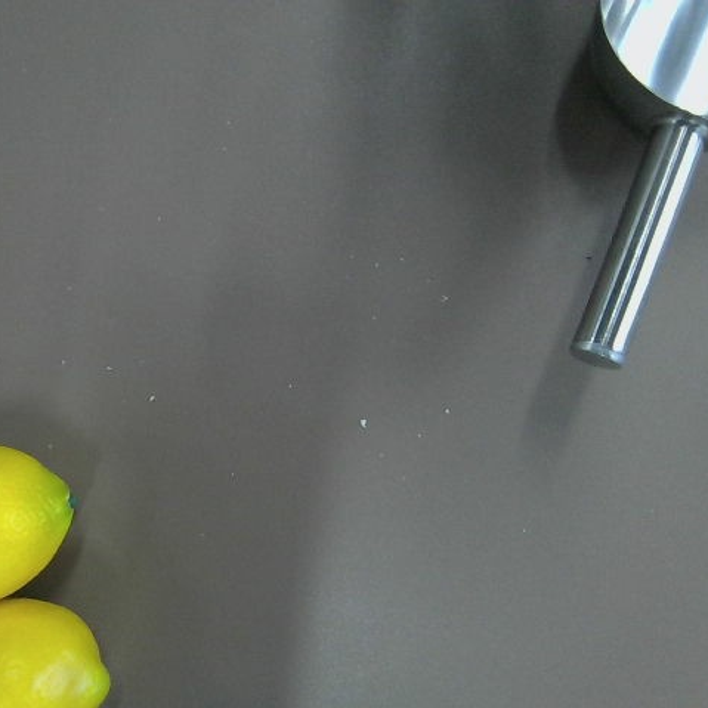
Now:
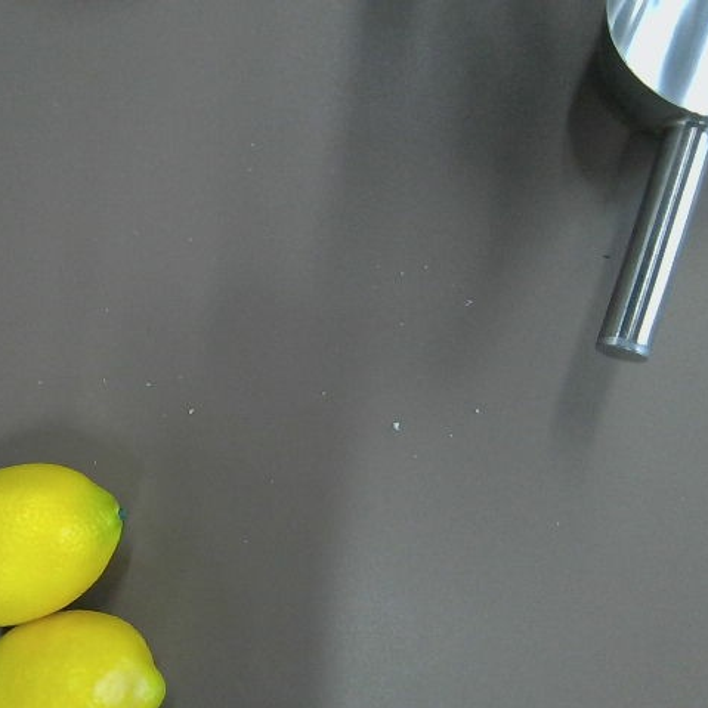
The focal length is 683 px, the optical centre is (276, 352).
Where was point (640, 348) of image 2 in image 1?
[615, 354]
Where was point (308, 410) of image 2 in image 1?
[273, 402]
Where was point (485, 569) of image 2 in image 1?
[447, 574]
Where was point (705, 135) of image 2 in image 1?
[696, 135]
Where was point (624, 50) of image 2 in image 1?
[617, 44]
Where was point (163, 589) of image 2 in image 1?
[115, 579]
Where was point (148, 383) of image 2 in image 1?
[109, 366]
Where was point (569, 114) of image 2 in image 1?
[558, 107]
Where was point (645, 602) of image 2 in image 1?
[608, 614]
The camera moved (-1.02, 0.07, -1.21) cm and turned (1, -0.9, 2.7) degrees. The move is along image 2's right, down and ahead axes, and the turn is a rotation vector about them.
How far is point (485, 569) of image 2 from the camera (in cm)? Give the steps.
Match in image 1: (447, 574)
Lens distortion: small
With the camera's turn undone = (447, 574) rotated by (-1, 0.9, -2.7) degrees = (470, 580)
Disparity in x = 470 − 485 = -15 px
Pixels from centre = 470 − 276 = 194 px
Depth = (focal length × move right − pixels from centre × move ahead) ÷ disparity = (683 × (-1.02) − 194 × (-1.21)) ÷ (-15) = (-696.66 − (-234.74)) ÷ (-15) = -461.92 ÷ (-15) = 30.8 cm
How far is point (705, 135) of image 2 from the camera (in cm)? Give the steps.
Match in image 1: (696, 135)
Lens distortion: small
With the camera's turn undone = (696, 135) rotated by (-1, 0.9, -2.7) degrees = (698, 126)
Disparity in y = 126 − 135 = -9 px, too small to triangulate
Estimated depth ≈ 25.8 cm
